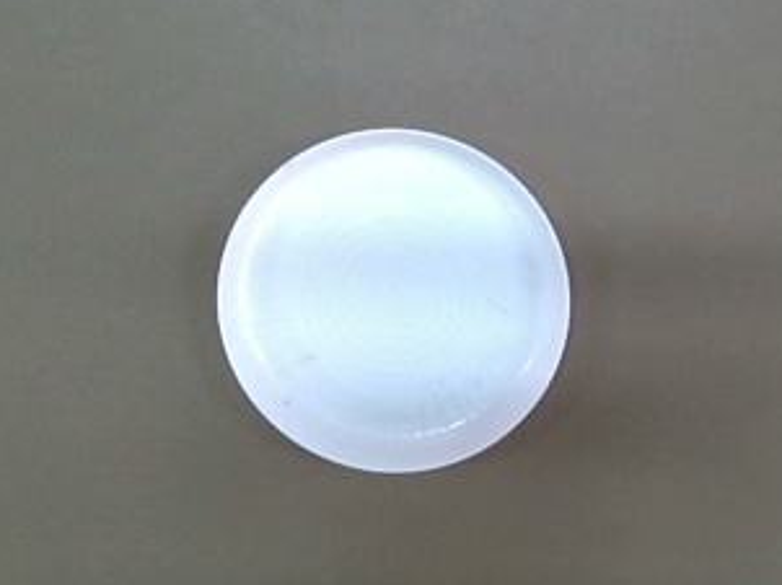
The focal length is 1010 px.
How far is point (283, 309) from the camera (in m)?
0.546
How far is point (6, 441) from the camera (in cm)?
55.9
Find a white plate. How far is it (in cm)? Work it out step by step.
Position in the image: (392, 283)
Edges: (218, 301), (568, 301)
Span in the image = 568 - 218 = 350 px
Real span ≈ 18.5 cm
Depth = focal length × real span / span in the image = 1010 × 18.5 / 350 = 53.4 cm
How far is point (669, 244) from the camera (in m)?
0.545
